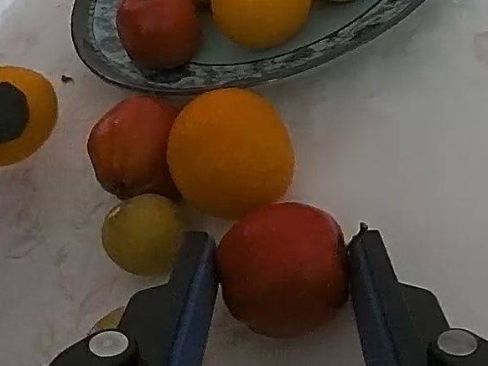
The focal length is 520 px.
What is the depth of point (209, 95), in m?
0.142
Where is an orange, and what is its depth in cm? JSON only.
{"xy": [231, 153], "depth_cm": 12.9}
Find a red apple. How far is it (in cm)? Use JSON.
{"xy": [282, 260], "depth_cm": 10.6}
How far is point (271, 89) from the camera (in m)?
0.177
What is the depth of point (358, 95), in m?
0.165
